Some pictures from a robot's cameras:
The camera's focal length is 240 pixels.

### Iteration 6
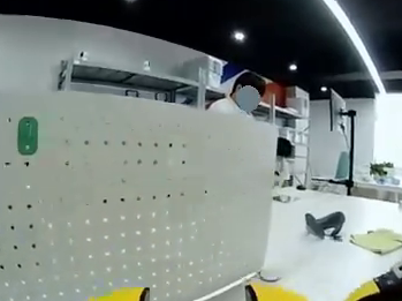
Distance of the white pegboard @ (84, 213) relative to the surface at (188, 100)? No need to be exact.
322 cm.
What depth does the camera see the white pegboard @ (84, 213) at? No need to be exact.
28 cm.
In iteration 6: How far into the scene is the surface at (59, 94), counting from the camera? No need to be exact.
26 cm.

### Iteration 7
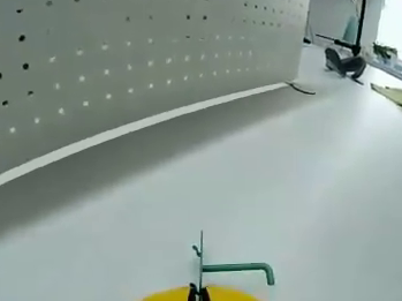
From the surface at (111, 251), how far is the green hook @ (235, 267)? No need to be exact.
8 cm.
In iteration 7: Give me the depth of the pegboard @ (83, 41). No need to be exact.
19 cm.
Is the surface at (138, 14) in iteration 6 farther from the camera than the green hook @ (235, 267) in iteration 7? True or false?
True.
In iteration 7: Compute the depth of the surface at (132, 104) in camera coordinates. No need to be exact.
26 cm.
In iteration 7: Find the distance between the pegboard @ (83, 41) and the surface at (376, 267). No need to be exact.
31 cm.
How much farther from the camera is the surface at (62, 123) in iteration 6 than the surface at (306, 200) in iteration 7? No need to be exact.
6 cm.
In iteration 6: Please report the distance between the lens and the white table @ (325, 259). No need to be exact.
60 cm.
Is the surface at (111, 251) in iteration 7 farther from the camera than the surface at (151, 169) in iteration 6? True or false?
False.
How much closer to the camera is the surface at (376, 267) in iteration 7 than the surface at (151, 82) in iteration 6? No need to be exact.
254 cm.
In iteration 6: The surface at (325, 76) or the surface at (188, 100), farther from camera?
The surface at (325, 76).
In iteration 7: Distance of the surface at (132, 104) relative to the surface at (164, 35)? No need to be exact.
8 cm.
